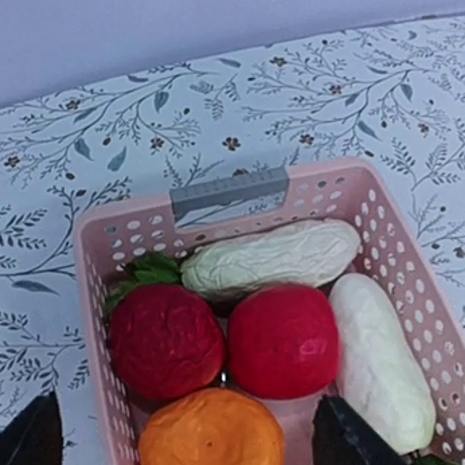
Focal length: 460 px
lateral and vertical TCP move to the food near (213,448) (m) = 0.014 right; 0.135 down
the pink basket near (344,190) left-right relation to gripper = right
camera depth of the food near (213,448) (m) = 0.221
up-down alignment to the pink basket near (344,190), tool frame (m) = 0.051 down
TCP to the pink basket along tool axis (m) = 0.224
